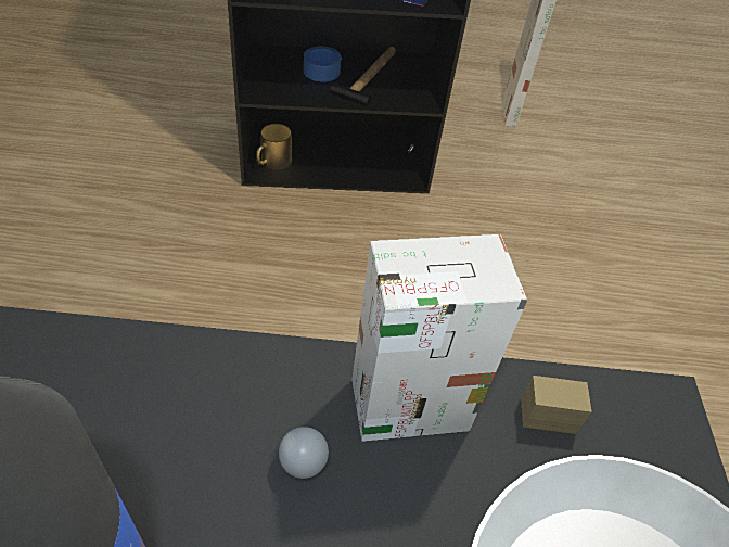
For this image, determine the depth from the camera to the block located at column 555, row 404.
I'd estimate 538 millimetres.

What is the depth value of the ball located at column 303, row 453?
Around 491 millimetres.

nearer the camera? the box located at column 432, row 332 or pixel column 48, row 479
Pixel column 48, row 479 is closer.

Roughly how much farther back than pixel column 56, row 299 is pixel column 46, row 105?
498 millimetres, approximately.

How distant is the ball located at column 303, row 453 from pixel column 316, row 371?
It comes to 105 millimetres.

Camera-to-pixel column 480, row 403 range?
521 millimetres from the camera.

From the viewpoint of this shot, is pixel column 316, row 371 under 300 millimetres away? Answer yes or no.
No.

